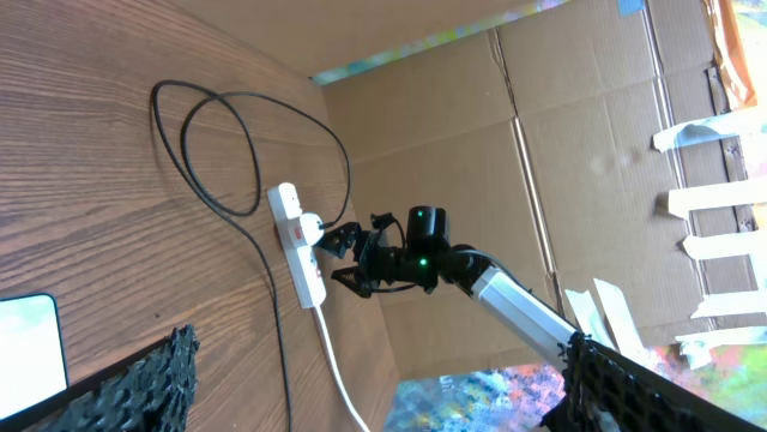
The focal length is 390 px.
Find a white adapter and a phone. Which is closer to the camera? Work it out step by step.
White adapter: at (300, 226), depth ≈ 59.6 cm
Phone: at (32, 364), depth ≈ 26.0 cm
Comparison: 26.0 < 59.6
Answer: phone
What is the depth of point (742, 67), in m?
0.807
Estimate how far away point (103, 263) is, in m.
0.331
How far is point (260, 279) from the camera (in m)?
0.545
